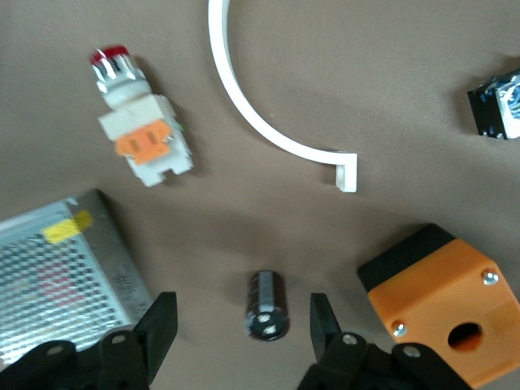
(1) how far left or right do the fingers have to go to be in line with the capacitor at pixel column 268, row 305
In inches, please. Leave out the unit. Use signs: + is right.
Solution: 0.6
(2) How far does the hand have to reach forward to get level with the capacitor at pixel column 268, row 305, in inches? Leave out the unit.
Solution: 1.3
